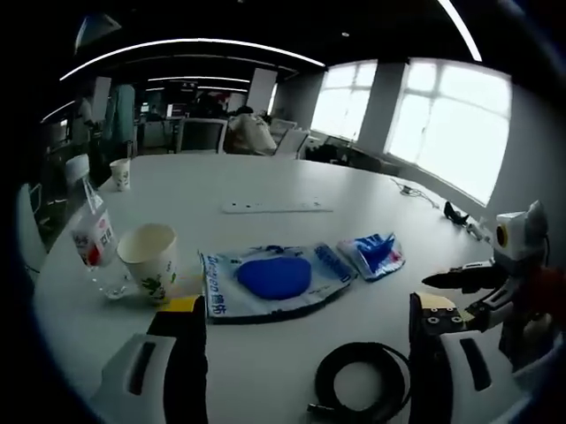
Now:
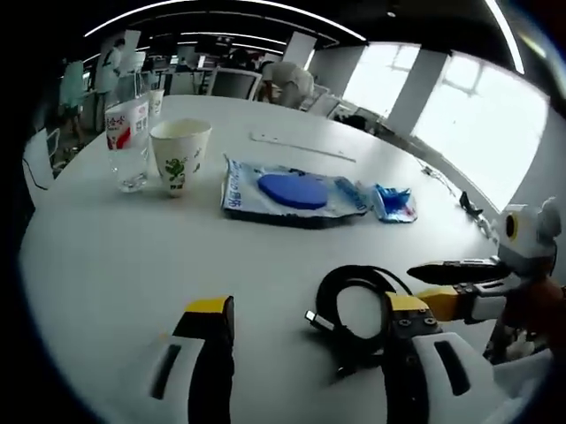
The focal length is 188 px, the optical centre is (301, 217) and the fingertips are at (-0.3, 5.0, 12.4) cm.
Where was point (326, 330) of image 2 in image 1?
[326, 412]
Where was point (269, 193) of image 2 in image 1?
[251, 289]
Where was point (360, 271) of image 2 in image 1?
[354, 349]
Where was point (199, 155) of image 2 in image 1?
[171, 267]
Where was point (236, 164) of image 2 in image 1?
[212, 259]
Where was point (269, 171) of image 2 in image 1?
[246, 258]
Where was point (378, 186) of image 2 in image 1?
[360, 241]
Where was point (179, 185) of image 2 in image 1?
[160, 297]
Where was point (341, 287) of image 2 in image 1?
[338, 369]
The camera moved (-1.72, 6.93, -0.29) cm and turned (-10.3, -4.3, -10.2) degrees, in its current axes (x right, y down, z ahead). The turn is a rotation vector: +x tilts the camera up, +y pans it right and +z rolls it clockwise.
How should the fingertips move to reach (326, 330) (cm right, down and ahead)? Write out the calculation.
Same point in image 1: (326, 412)
Lens distortion: too large to triangulate
Depth ≈ 12.9 cm
Right of the camera ≈ 2.0 cm
Down from the camera ≈ 9.0 cm
From the fingertips = (right, down, depth) − fingertips = (2.0, 9.0, 12.9) − (-0.3, 5.0, 12.4) = (2.3, 4.0, 0.5) cm
Is that point where the fingertips would close? no
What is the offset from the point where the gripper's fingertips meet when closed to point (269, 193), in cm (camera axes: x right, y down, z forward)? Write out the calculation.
Same point in image 1: (251, 289)
Lens distortion: too large to triangulate
Depth ≈ 23.8 cm
Right of the camera = (x − centre x) × depth ÷ focal length = (269 − 301) × 23.8 ÷ 188 = -4.1 cm
Down from the camera = (y − centre y) × depth ÷ focal length = (193 − 217) × 23.8 ÷ 188 = -3.0 cm
From the fingertips = (right, down, depth) − fingertips = (-4.1, -3.0, 23.8) − (-0.3, 5.0, 12.4) = (-3.8, -8.0, 11.4) cm
Is that point where the fingertips would close? no
